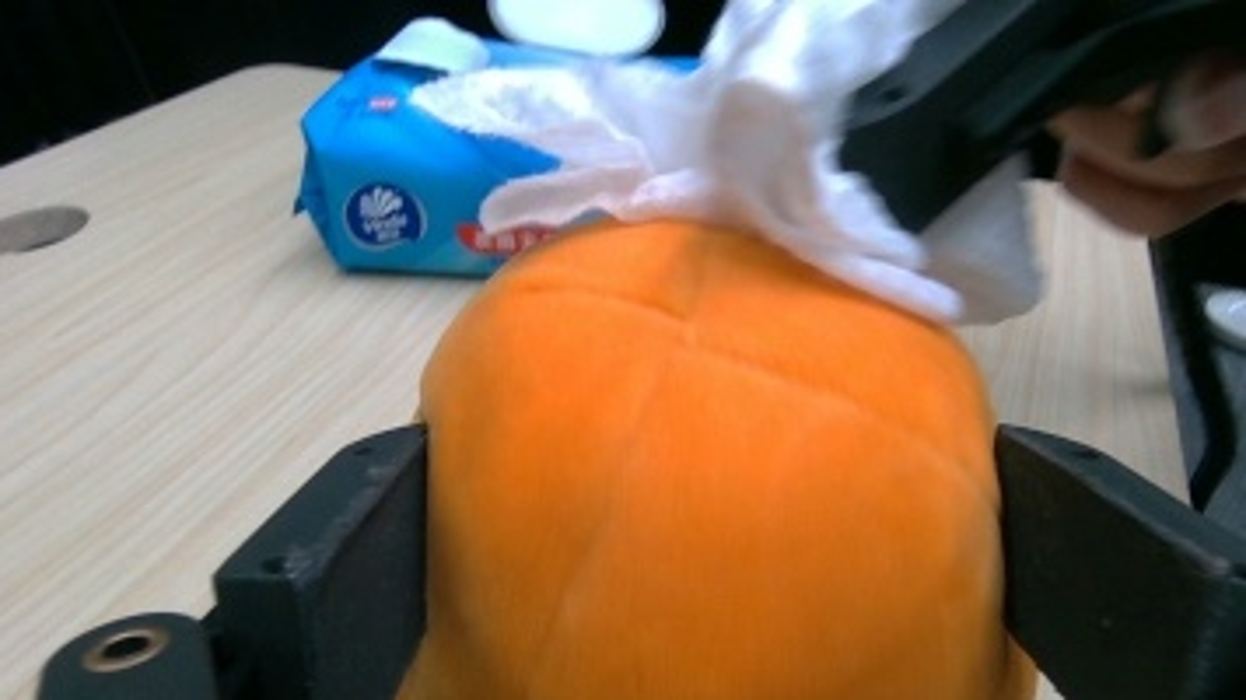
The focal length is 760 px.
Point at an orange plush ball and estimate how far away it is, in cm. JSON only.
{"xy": [719, 666], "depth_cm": 7.3}
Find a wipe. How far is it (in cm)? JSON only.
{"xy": [701, 145], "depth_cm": 10.3}
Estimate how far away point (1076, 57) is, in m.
0.100
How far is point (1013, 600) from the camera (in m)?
0.087
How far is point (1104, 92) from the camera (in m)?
0.107
